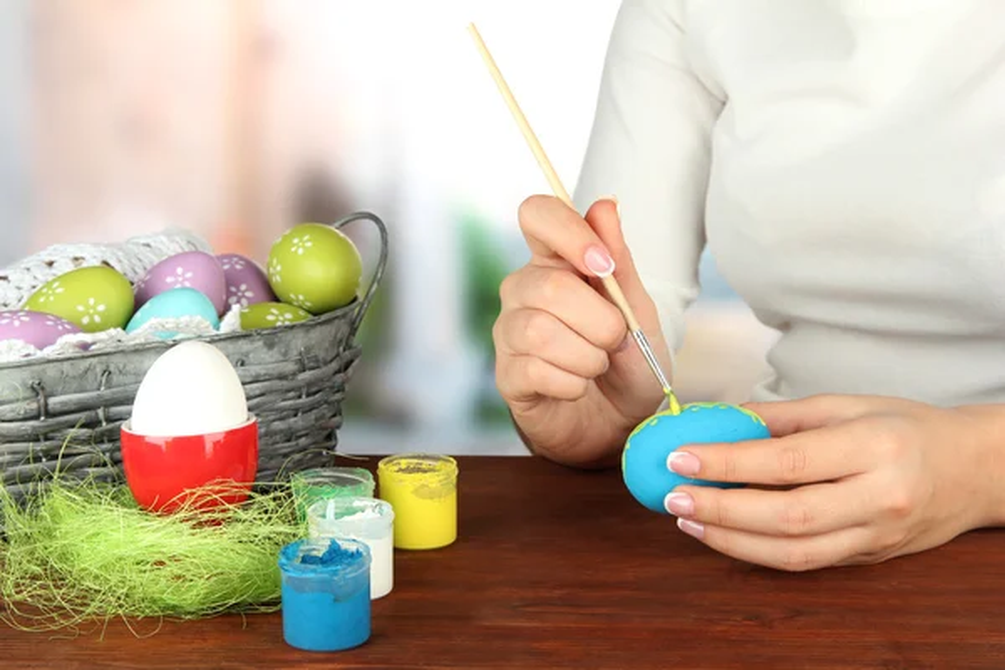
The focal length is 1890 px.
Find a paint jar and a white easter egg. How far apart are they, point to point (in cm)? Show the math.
Paint jar: pixel (325, 593), depth ≈ 65.2 cm
White easter egg: pixel (190, 394), depth ≈ 72.0 cm
Offset across the image ≈ 8.9 cm
Depth offset = 72.0 - 65.2 = 6.8 cm
Total distance = sqrt(offset across the image^2 + depth offset^2) = sqrt(8.9^2 + 6.8^2) = 11.2 cm
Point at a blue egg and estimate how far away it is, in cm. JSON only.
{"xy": [675, 438], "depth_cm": 73.0}
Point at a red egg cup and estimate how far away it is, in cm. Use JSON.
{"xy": [191, 468], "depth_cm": 71.6}
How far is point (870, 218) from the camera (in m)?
0.889
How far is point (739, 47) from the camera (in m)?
0.942
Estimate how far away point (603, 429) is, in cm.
85.2
